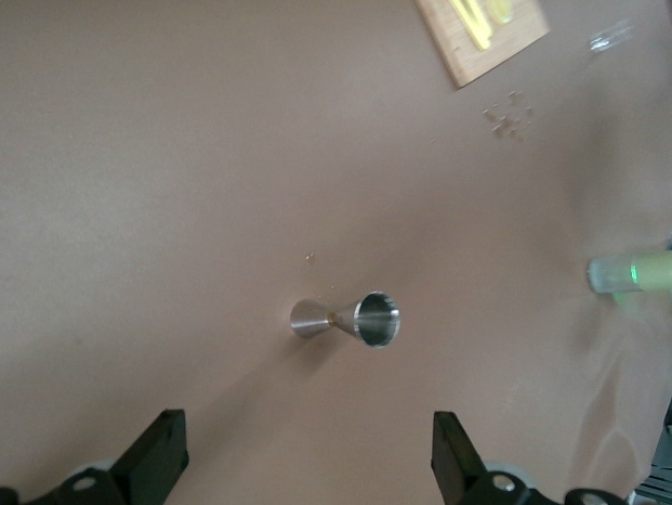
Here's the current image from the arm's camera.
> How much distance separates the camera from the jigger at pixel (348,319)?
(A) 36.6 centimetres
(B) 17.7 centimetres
A
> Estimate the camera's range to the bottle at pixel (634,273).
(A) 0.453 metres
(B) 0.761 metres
B
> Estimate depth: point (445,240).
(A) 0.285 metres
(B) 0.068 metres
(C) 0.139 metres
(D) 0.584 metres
D
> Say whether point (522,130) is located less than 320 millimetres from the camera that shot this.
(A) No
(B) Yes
A
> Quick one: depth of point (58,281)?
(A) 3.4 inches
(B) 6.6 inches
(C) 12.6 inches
C
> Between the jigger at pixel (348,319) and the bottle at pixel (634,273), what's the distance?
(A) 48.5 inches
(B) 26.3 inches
B
